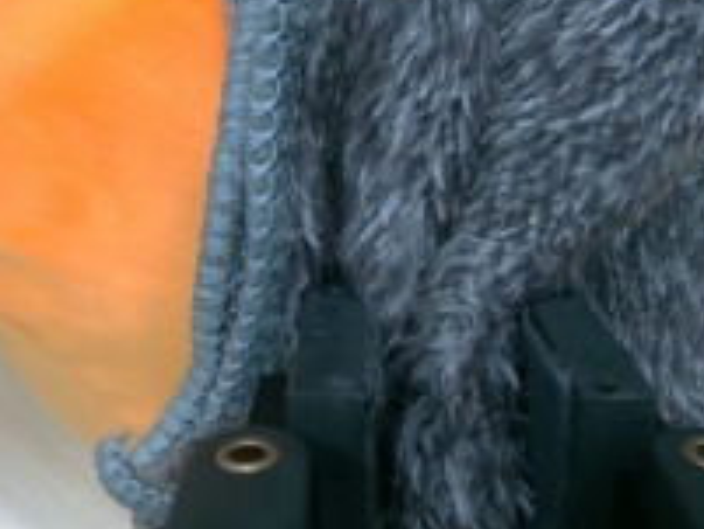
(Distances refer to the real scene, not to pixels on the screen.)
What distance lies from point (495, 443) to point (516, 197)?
29mm

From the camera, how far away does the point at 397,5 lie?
9.1cm

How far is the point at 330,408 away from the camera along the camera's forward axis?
7.2cm

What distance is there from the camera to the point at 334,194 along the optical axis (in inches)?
3.77

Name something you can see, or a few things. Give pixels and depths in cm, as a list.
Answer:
- grey cloth [544,127]: 9.1 cm

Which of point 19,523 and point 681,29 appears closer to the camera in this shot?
point 681,29

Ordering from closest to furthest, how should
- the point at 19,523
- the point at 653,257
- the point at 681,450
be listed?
the point at 681,450
the point at 653,257
the point at 19,523

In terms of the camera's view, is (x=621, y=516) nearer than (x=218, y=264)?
Yes

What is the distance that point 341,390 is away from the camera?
0.239 feet

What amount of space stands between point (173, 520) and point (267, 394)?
1.05 inches

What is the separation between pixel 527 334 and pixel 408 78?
0.033 meters

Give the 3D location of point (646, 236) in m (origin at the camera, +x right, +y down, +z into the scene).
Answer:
(0.043, -0.004, 0.109)

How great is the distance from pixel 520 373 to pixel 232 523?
41 mm

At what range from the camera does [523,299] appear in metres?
0.090

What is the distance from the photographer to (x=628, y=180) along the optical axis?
0.090 metres

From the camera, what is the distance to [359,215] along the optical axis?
9.3 centimetres

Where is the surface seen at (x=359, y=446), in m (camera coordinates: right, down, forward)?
(0.001, 0.017, 0.073)

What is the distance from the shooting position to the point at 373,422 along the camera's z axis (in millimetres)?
78
